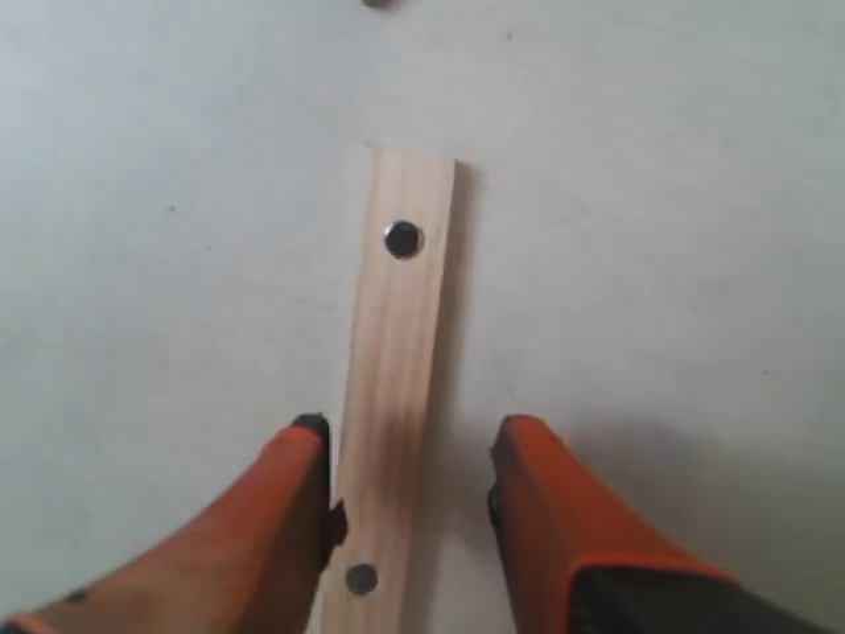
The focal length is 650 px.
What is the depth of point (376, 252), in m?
0.128
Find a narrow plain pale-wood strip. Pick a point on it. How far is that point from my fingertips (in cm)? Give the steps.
Where the fingertips would meet: at (417, 462), depth: about 12.0 cm
Narrow plain pale-wood strip: at (394, 329), depth: about 13.0 cm
Forward = object depth - fingertip depth = 13.0 - 12.0 = 1.0 cm
Right of the fingertips: about -0.5 cm
Down from the fingertips: about -2.4 cm
Total distance = sqrt(forward^2 + right^2 + down^2) = sqrt(1.0^2 + (-0.5)^2 + (-2.4)^2) = 2.6 cm
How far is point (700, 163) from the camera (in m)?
0.135
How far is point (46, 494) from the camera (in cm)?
14.7
